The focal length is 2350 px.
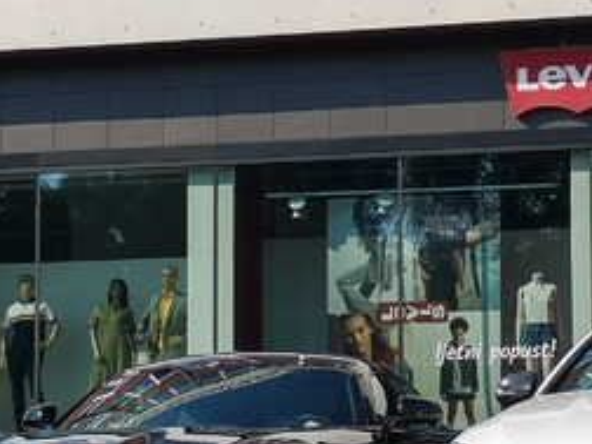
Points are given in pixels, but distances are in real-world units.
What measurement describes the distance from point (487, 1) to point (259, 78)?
2.38 m

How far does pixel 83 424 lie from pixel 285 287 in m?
10.9

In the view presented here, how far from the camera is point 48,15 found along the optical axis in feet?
73.6

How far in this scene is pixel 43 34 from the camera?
2243 cm

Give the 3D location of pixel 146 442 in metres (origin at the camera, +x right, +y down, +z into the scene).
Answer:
(-0.65, 0.97, 10.34)

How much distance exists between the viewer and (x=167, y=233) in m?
22.6

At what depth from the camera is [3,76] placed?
75.4 feet

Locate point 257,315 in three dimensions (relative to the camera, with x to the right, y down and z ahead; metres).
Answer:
(-0.37, 0.89, 22.33)

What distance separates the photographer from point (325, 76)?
2188cm

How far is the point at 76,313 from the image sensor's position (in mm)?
22970

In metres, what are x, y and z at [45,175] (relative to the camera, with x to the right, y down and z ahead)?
(-2.42, -0.45, 22.86)

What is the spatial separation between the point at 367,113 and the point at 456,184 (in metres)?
1.06

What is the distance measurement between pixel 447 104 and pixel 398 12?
95 centimetres

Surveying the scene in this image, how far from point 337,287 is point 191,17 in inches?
113

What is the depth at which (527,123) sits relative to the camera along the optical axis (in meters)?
21.2

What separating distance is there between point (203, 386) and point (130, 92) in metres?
11.2

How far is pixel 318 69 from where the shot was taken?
71.9 ft

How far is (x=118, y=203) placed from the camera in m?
22.7
